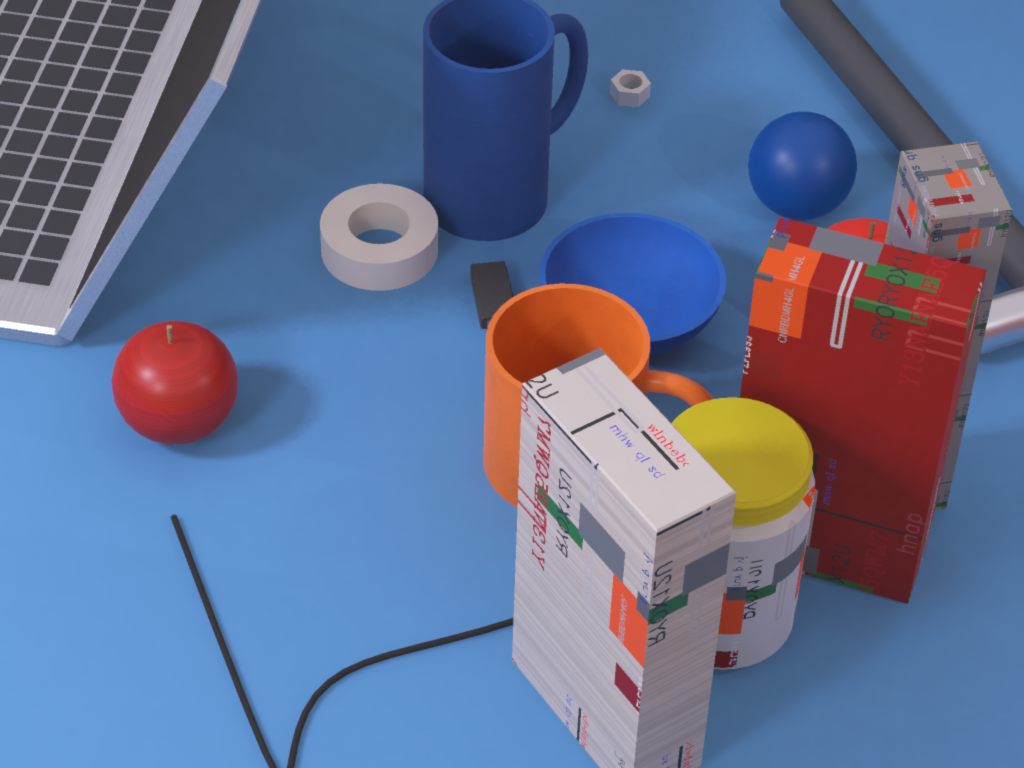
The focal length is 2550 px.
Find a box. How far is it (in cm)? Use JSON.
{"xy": [863, 389], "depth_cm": 108.4}
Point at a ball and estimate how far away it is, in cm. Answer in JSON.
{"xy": [802, 165], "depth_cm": 130.8}
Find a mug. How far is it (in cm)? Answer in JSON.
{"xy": [493, 112], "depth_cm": 126.9}
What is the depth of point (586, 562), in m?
1.027
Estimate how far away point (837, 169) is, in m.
1.312
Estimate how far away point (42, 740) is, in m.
1.106
